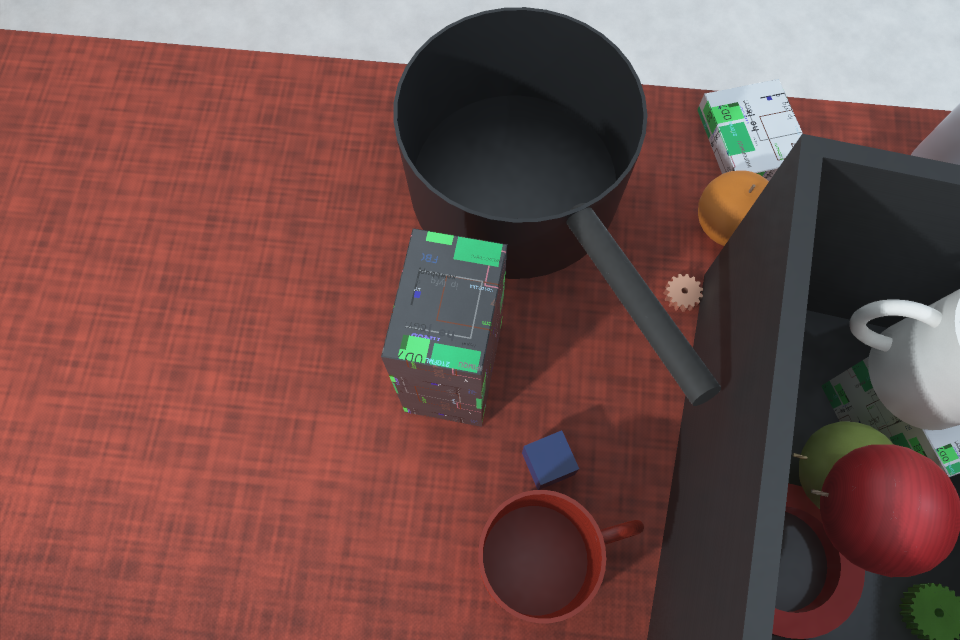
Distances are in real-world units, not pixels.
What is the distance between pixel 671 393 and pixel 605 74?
27.7cm

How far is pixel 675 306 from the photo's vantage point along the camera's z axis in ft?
2.17

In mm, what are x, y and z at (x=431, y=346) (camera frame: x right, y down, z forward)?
(-31, 17, 486)

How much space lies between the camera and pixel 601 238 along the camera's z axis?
55.4cm

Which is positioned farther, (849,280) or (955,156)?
(955,156)

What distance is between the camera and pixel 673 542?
0.56 m

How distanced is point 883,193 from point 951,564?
0.31 meters

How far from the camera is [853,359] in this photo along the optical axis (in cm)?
64.4

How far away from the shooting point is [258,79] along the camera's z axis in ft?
2.45

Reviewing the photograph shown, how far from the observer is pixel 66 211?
2.292 ft

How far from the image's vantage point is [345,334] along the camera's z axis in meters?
0.66

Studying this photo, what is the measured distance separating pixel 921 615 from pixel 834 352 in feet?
0.69

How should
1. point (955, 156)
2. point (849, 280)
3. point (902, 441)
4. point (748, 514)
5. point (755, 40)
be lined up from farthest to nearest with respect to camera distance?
point (755, 40) > point (955, 156) > point (849, 280) > point (902, 441) > point (748, 514)

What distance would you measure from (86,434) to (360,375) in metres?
0.23

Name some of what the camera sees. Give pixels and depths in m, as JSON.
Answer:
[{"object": "pot", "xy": [534, 153], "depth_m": 0.713}]

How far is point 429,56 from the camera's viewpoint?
63.3 centimetres

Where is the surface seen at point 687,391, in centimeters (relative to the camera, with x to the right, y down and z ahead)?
(13.6, 4.7, 49.8)

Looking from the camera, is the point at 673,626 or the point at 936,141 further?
the point at 936,141
